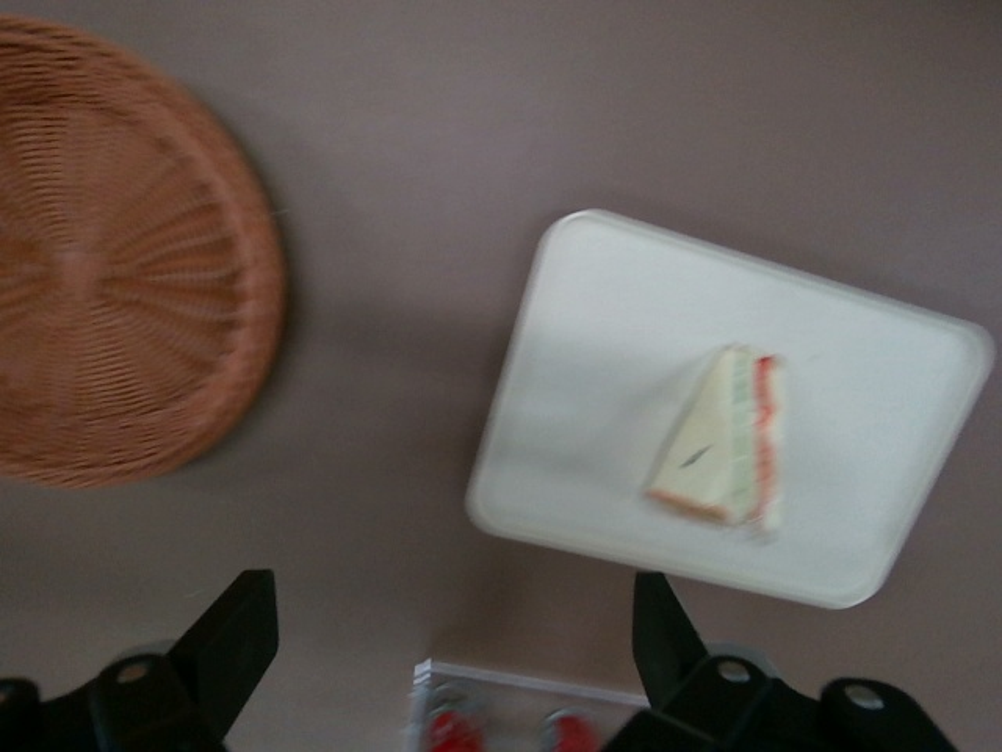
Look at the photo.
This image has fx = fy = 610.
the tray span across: 272mm.
